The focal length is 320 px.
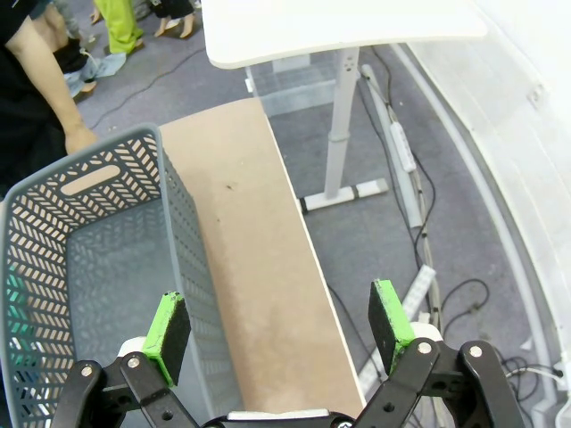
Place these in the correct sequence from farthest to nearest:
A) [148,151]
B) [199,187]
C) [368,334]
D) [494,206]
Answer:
[494,206]
[368,334]
[199,187]
[148,151]

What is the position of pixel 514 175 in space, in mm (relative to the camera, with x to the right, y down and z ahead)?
(967, -200, 1125)

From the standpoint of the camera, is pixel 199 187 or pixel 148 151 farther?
pixel 199 187

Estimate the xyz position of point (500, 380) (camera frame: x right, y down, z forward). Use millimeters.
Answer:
(61, 44, 69)

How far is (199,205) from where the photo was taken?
391 millimetres

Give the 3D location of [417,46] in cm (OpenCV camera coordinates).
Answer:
(75.1, -99.4, 154.7)

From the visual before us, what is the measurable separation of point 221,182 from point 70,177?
0.185 metres

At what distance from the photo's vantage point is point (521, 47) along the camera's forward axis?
32.53 inches

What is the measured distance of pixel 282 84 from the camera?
1.633m

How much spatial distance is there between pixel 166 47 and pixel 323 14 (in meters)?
1.756

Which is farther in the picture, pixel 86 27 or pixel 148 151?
pixel 86 27

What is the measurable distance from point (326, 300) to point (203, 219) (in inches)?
6.76

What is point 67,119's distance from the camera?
56.3 cm

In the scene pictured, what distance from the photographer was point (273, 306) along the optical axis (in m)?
0.338

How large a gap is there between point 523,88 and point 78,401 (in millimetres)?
1387

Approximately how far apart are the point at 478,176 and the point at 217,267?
4.656 feet

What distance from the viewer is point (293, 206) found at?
0.380 metres

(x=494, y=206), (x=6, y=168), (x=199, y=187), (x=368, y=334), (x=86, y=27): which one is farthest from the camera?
(x=86, y=27)

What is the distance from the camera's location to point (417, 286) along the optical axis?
116.7 centimetres

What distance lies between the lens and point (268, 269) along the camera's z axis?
35.4 cm

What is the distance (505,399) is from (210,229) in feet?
1.147

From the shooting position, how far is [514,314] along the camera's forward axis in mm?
1096

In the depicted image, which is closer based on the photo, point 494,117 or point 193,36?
point 494,117
